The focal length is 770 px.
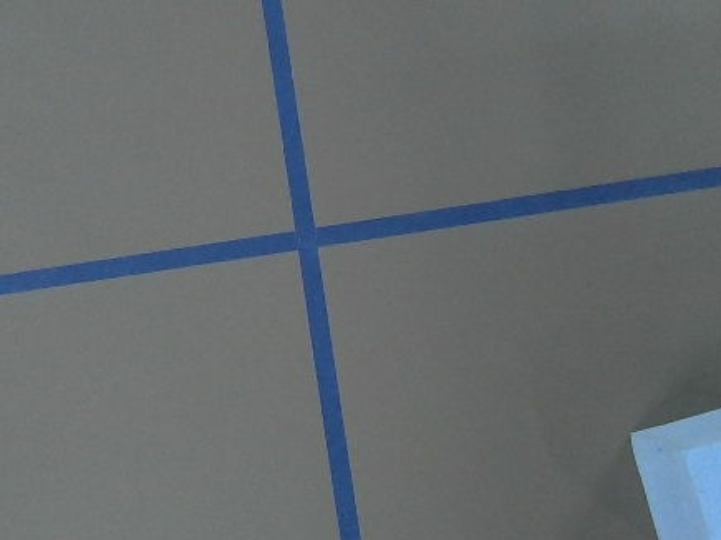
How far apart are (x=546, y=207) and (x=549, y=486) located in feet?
0.461

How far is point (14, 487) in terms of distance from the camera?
37.5 cm

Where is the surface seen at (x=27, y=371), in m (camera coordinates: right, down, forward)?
(-0.169, 0.052, 0.380)

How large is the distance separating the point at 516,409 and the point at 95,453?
213mm

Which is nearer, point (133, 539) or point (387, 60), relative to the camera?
point (133, 539)

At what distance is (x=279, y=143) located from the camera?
395 mm

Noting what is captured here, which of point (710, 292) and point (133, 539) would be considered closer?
point (133, 539)

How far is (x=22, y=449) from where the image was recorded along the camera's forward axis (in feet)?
1.236

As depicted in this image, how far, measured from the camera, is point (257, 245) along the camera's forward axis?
39.1cm

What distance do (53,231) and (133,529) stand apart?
0.156m

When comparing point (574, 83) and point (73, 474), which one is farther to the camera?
point (574, 83)

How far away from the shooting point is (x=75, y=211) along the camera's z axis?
38.8 cm

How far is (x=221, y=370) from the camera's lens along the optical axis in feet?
1.262

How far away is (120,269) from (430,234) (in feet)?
0.522

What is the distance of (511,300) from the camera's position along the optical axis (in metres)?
0.394

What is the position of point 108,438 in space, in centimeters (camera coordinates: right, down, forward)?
(-12.7, 8.5, 37.9)

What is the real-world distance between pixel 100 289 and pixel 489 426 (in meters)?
0.209

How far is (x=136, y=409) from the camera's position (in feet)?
1.250

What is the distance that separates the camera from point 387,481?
384mm

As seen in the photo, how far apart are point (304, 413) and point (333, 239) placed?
0.294ft

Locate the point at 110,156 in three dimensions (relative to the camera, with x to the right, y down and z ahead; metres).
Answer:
(-0.128, -0.058, 0.391)
